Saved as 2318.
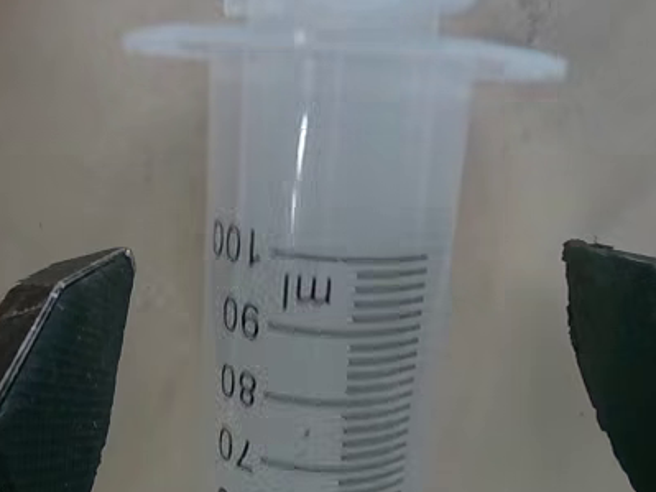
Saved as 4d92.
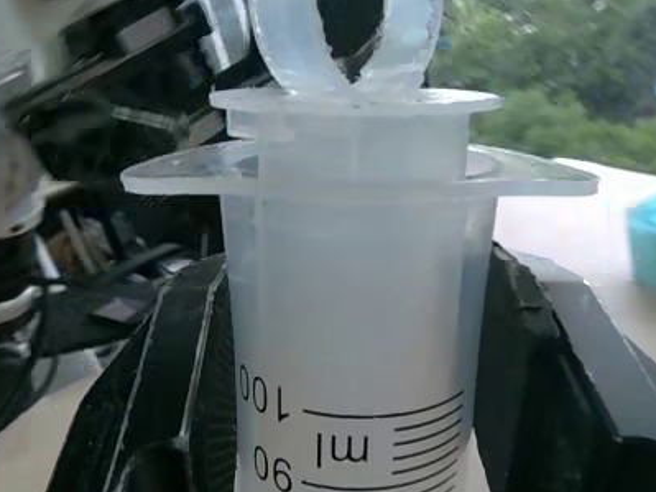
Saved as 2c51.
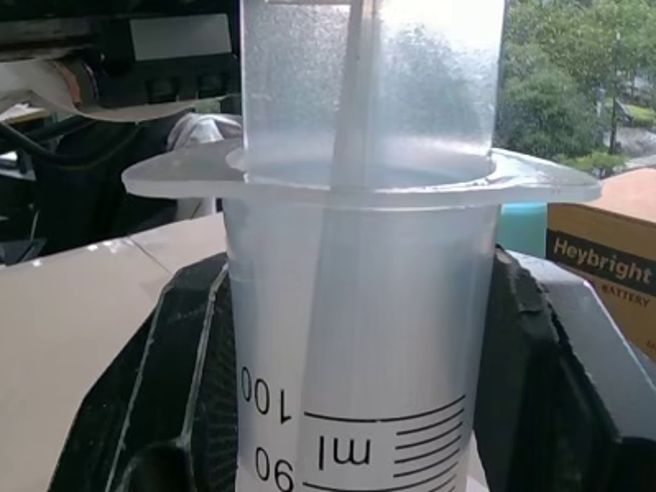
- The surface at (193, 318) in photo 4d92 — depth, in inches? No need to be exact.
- 3 inches
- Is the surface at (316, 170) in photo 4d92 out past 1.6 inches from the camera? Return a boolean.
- True
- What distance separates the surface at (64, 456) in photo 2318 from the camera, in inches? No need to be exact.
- 3 inches
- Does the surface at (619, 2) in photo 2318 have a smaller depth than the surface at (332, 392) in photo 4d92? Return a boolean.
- False
